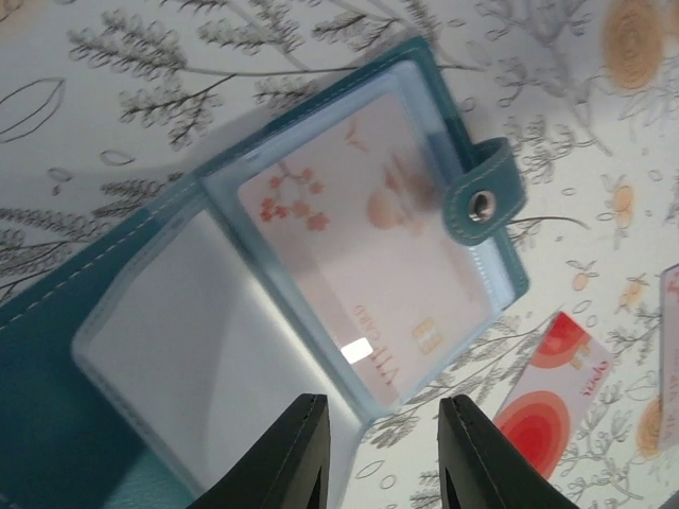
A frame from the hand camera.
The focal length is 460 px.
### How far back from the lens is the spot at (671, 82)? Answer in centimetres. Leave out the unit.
19.3

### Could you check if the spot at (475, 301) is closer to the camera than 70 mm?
No

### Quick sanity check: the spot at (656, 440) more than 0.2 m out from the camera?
Yes

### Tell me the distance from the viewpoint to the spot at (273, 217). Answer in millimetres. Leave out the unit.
125

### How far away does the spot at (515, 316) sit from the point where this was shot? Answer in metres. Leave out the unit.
0.184

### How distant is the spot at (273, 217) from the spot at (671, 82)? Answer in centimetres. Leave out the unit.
19.3

